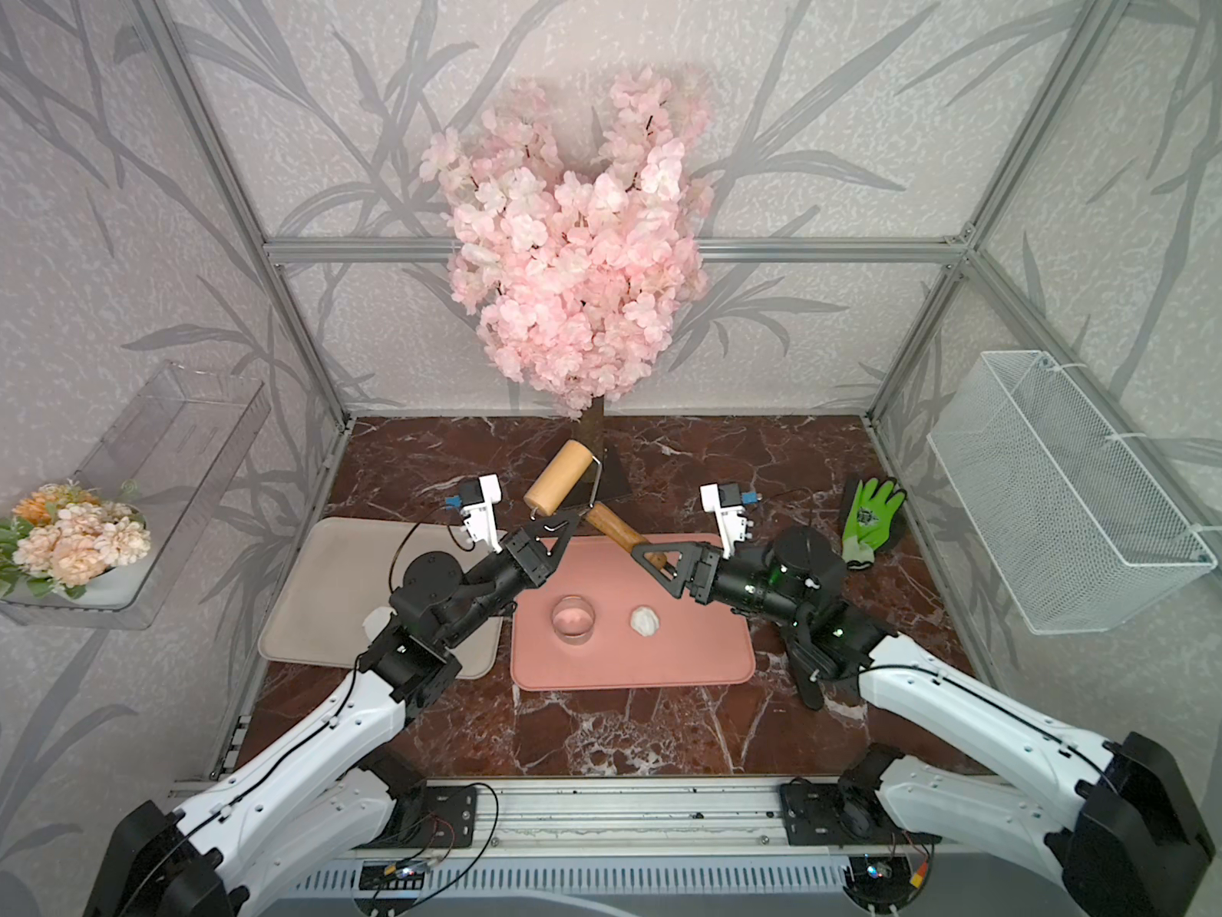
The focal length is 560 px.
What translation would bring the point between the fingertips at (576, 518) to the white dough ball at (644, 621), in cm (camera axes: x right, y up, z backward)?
10.5, -18.5, -20.8
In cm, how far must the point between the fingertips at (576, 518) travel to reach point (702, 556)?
15.6
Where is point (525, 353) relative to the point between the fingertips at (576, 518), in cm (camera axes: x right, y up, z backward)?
-6.4, 20.3, -0.9
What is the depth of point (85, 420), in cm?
65.0
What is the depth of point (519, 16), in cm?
73.6
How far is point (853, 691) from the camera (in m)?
0.570
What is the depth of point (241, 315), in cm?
93.7
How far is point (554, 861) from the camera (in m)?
0.734
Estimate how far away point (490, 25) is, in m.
0.744
